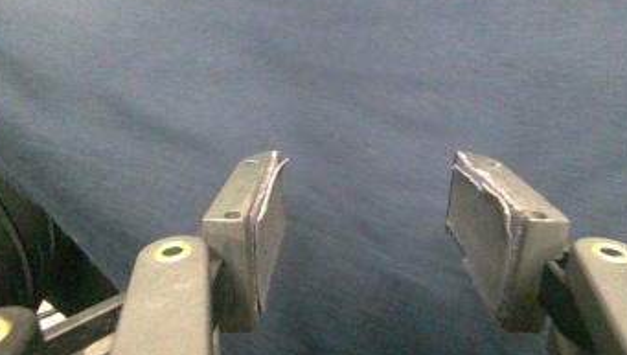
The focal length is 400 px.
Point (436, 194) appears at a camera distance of 6 inches.
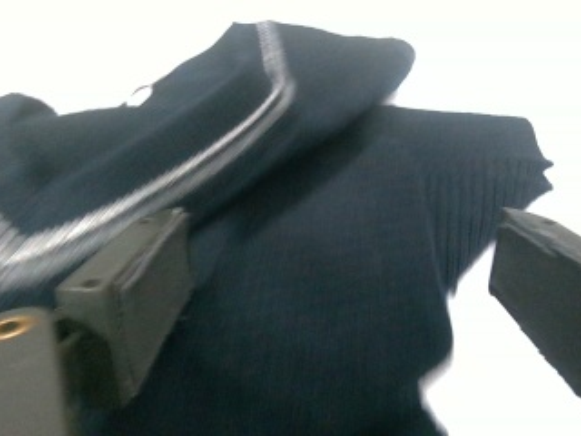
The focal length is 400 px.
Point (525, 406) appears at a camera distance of 5 inches.
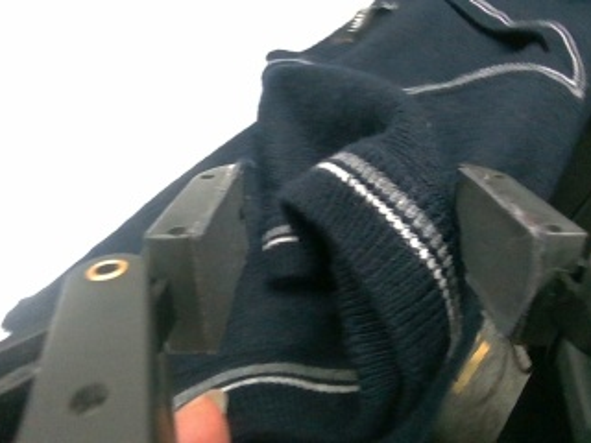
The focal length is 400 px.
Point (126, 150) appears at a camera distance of 8 inches.
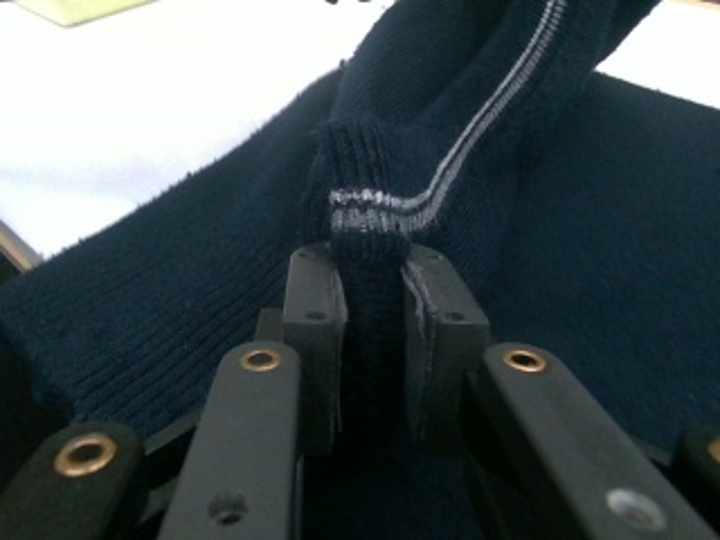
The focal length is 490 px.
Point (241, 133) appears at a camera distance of 10 inches.
